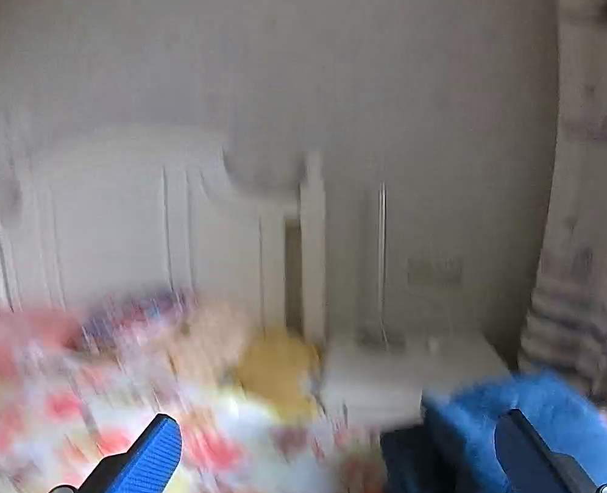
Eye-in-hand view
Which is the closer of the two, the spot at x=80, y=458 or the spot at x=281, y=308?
The spot at x=80, y=458
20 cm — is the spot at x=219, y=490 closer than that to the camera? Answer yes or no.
No
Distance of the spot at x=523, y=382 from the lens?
37.1 cm
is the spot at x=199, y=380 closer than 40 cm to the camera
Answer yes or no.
No
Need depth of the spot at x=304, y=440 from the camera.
43.8 cm
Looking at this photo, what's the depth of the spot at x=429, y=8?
97.8 cm
